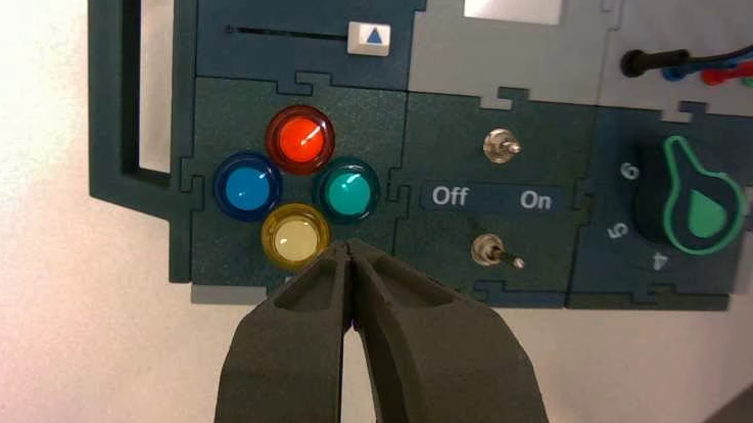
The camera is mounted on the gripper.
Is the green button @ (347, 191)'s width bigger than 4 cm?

No.

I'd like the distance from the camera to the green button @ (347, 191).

About 0.21 m.

